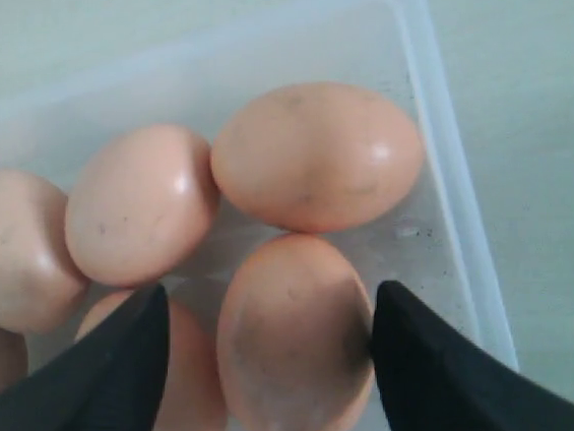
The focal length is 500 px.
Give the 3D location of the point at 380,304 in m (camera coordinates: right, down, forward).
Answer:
(0.021, 0.020, 0.113)

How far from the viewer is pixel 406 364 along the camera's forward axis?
0.321 ft

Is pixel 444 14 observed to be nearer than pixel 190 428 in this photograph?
No

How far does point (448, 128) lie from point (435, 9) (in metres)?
0.04

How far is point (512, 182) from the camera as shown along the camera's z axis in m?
0.15

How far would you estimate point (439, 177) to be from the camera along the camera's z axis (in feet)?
0.52

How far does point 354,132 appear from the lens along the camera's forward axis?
117mm

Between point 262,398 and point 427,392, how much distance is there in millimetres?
42

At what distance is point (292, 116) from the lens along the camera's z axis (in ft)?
0.39

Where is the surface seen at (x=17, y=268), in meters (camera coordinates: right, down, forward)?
(-0.073, 0.014, 0.136)

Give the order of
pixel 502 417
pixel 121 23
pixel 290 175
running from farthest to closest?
pixel 121 23, pixel 290 175, pixel 502 417

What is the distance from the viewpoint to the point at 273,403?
0.376 ft

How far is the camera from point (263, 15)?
18.2 cm

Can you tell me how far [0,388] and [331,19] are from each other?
15.7 cm

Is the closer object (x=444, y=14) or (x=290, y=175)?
(x=290, y=175)

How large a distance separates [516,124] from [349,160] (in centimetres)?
6.7

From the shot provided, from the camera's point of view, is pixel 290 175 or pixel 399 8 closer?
pixel 290 175

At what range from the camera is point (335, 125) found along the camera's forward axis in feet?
0.38

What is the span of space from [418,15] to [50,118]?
0.15 meters

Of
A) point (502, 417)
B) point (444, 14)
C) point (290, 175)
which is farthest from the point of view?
point (444, 14)

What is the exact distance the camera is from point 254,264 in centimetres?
12.8

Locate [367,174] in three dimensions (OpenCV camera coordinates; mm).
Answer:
(19, -10, 117)

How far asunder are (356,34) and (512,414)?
0.442 feet
